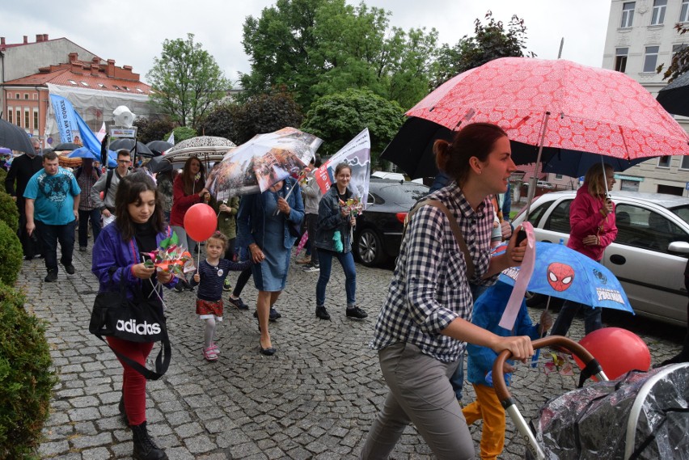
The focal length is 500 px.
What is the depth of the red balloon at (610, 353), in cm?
261.3
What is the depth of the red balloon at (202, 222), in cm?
420.7
